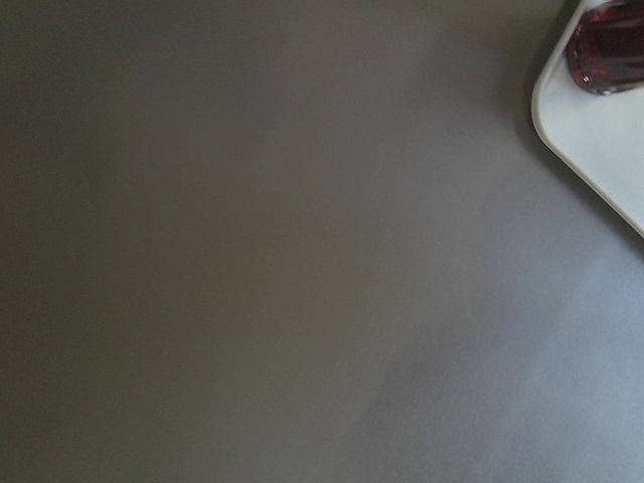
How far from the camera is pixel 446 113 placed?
33.3 centimetres

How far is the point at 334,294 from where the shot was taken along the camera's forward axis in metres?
0.315

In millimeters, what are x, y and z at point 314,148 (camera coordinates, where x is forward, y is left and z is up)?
(299, 5, 61)

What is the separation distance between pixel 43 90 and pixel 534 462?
1.488 ft

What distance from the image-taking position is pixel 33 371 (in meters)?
0.251

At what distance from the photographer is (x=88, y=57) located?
24.8 centimetres

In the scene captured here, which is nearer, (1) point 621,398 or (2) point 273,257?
(2) point 273,257

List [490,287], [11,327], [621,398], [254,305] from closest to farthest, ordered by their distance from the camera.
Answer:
[11,327]
[254,305]
[490,287]
[621,398]

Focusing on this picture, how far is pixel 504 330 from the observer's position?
1.230ft

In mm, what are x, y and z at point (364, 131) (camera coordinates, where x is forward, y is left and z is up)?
(311, -28, 75)

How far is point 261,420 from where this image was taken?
30.4 centimetres

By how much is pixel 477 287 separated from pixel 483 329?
3.5 cm

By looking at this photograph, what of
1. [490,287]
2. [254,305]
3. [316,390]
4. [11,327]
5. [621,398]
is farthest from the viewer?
[621,398]

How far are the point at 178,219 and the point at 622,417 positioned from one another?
0.444 m

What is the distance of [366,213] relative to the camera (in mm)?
318

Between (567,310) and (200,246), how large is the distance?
1.020 ft

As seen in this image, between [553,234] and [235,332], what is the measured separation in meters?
0.269

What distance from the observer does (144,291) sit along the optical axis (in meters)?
0.269

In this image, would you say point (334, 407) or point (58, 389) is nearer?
point (58, 389)

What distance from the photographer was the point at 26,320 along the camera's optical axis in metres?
0.247

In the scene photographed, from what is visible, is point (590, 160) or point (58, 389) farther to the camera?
point (590, 160)

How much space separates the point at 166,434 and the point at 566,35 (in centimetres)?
38.4

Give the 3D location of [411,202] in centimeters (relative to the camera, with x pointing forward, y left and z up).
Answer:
(33.0, -6.2, 2.9)
